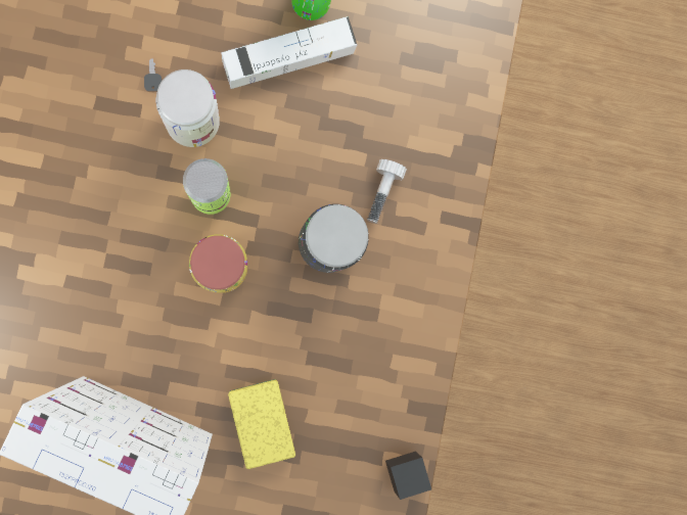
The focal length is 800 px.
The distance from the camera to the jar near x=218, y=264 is 37.5 inches.
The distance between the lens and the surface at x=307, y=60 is 42.1 inches.
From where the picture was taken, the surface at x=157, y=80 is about 42.3 inches away.
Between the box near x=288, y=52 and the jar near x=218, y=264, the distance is 12.1 inches.
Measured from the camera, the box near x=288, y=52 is 41.7 inches away.
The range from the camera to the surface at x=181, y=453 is 34.2 inches.
